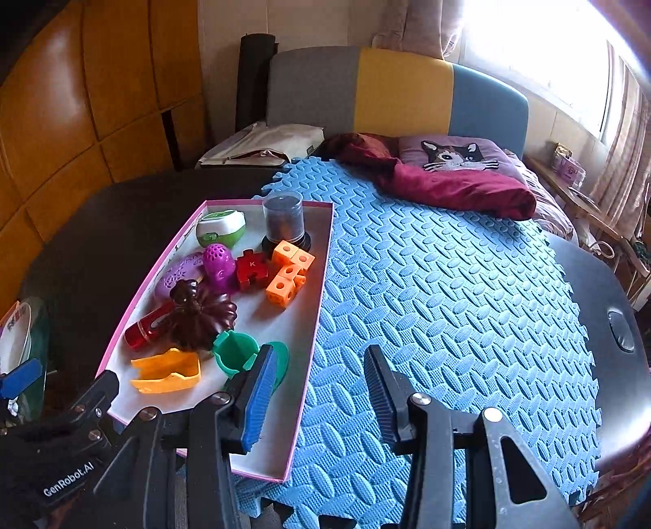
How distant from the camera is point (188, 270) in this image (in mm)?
230

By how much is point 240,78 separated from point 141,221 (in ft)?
3.009

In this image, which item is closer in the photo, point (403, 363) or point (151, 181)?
point (403, 363)

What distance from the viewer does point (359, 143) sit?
22.00 inches

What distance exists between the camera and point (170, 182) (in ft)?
1.658

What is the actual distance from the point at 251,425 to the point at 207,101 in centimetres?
159.1

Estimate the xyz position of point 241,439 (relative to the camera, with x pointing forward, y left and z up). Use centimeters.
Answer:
(6.3, 2.4, -4.7)

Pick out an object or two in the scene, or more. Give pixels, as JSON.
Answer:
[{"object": "pink-rimmed tray", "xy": [313, 309]}, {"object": "green cup", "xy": [238, 356]}]

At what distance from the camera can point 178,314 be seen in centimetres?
18.5

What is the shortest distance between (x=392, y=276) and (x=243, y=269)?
157 millimetres

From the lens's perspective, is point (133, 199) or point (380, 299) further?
point (133, 199)

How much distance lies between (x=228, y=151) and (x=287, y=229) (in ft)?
1.918

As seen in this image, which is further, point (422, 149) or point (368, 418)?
point (422, 149)

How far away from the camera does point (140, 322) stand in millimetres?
188

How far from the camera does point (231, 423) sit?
0.069 meters

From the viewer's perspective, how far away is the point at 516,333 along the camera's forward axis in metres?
0.214

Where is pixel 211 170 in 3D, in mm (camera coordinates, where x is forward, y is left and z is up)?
(526, 265, 278)

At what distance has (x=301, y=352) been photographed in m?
0.205
